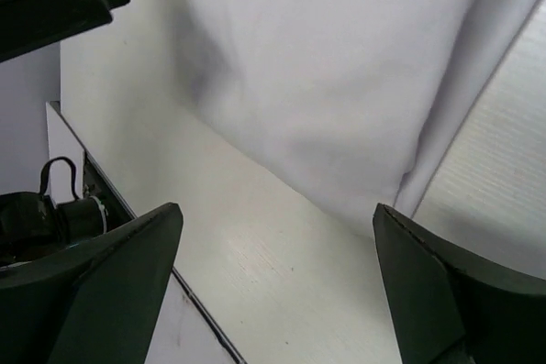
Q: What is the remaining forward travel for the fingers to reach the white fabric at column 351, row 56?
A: Around 10 cm forward.
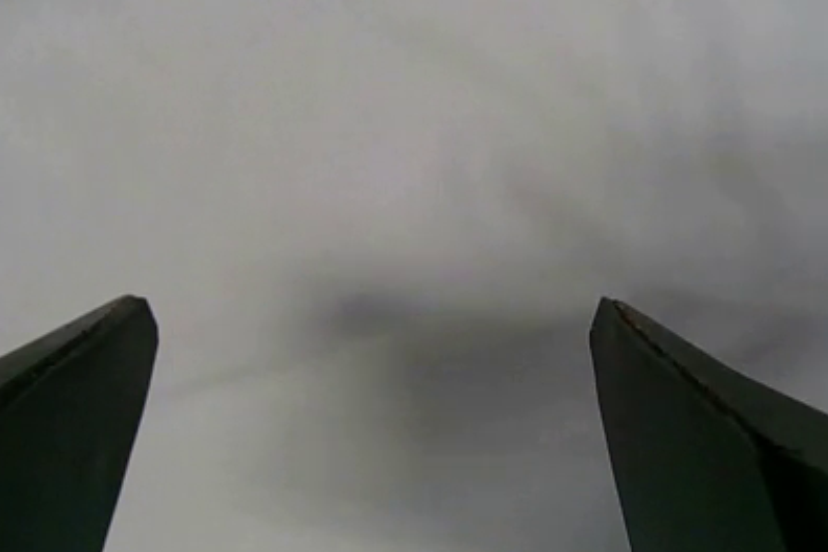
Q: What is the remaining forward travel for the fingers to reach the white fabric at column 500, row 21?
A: Around 8 cm forward.
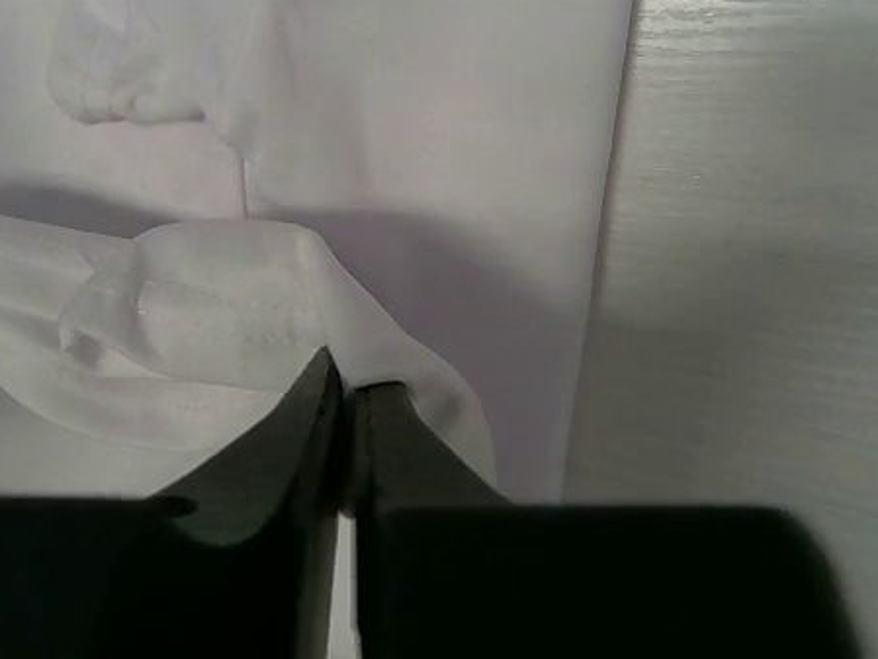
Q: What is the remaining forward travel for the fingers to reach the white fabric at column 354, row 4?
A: Around 8 cm forward.
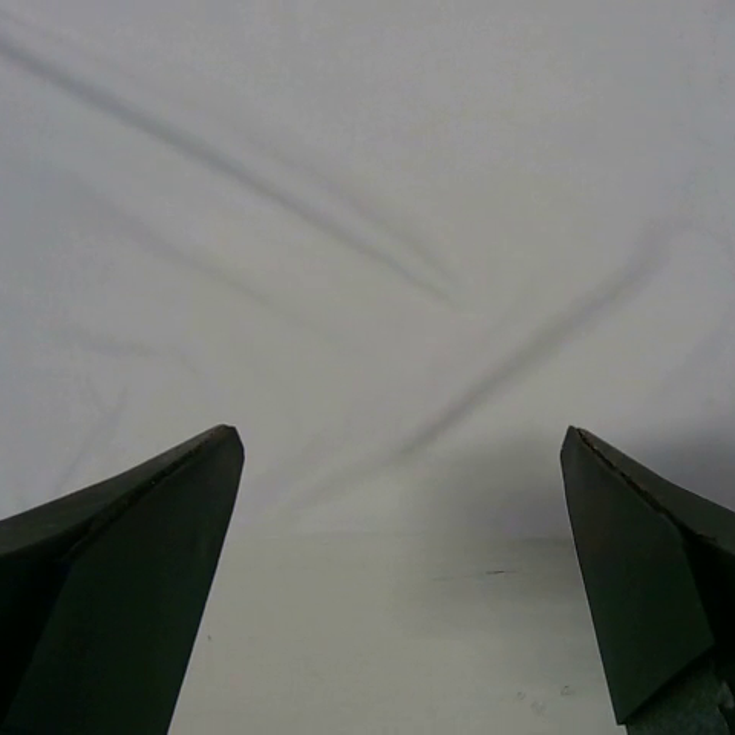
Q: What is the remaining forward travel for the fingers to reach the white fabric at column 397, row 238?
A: Around 11 cm forward.
